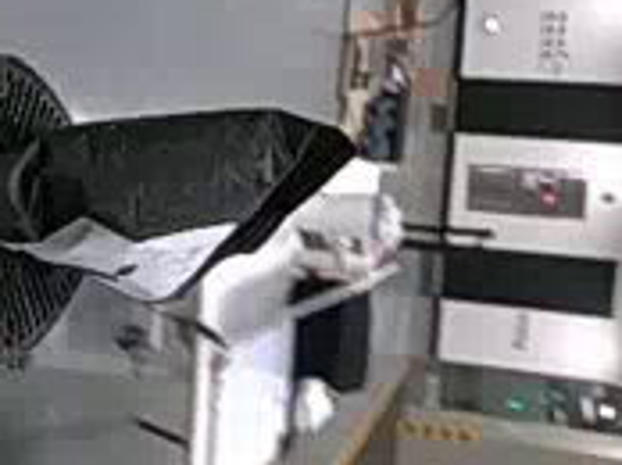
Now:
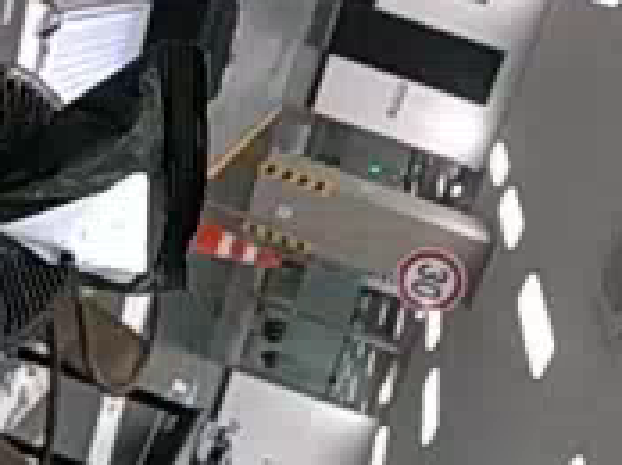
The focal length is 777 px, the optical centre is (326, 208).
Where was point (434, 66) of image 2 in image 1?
[549, 290]
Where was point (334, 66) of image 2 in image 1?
[450, 311]
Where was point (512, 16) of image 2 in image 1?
[614, 225]
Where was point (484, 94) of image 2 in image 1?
[607, 308]
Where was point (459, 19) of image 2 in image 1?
[562, 240]
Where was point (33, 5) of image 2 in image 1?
[203, 343]
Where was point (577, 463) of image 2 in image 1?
out of view
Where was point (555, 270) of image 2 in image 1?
out of view
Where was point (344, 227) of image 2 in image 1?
out of view
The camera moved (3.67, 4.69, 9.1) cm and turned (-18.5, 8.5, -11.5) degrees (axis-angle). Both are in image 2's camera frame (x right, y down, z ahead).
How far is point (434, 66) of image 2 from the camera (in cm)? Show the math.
Match in image 1: (549, 290)
Lens distortion: small
With the camera's turn undone = (549, 290) rotated by (18.5, -8.5, 11.5) degrees = (435, 70)
Shift in y = 70 − 66 = 4 px, too small to triangulate
Depth ≈ 939.3 cm
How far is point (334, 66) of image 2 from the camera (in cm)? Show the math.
Match in image 1: (450, 311)
Lens distortion: small
With the camera's turn undone = (450, 311) rotated by (18.5, -8.5, 11.5) degrees = (336, 70)
Shift in y = 70 − 66 = 4 px, too small to triangulate
Depth ≈ 954.0 cm
